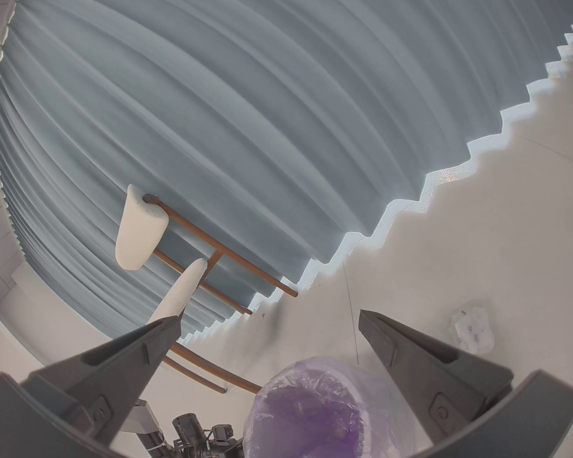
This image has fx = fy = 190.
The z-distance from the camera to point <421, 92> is 0.412 m.
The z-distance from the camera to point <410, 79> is 0.399 m.
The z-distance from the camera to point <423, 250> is 0.505 m.
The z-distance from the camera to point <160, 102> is 0.484 m.
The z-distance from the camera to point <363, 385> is 0.204 m.
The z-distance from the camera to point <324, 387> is 0.242 m.
